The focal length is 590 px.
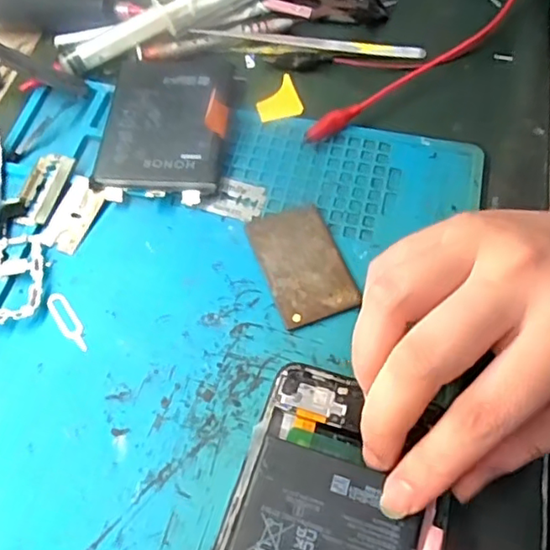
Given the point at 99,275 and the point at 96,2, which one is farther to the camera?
the point at 96,2

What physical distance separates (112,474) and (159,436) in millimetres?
23

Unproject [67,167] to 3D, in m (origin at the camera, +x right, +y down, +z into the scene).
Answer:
(-0.106, -0.055, 0.305)

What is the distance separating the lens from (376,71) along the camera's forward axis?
0.337 metres

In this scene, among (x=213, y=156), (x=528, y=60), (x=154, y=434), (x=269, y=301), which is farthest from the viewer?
(x=528, y=60)

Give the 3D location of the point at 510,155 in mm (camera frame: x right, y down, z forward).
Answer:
(122, -62, 305)

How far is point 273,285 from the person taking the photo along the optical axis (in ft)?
0.889

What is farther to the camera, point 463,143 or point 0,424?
point 463,143

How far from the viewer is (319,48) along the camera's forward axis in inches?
13.50

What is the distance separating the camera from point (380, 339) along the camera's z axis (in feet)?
0.678

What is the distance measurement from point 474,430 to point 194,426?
11.2 centimetres

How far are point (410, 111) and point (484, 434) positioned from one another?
19.0 centimetres

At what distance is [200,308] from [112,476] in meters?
0.080

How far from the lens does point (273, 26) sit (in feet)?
1.155

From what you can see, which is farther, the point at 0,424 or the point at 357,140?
the point at 357,140

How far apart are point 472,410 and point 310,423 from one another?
0.227ft

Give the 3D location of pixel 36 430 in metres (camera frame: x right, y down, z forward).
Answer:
(-0.098, 0.064, 0.244)

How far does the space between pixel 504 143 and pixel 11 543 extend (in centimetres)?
29.2

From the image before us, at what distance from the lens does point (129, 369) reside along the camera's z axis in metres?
0.255

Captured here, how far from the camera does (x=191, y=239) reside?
288 mm

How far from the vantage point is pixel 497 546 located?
21.7 centimetres

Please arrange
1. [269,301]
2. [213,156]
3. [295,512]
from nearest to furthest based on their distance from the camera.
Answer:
[295,512] < [269,301] < [213,156]

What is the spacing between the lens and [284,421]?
23.8 cm
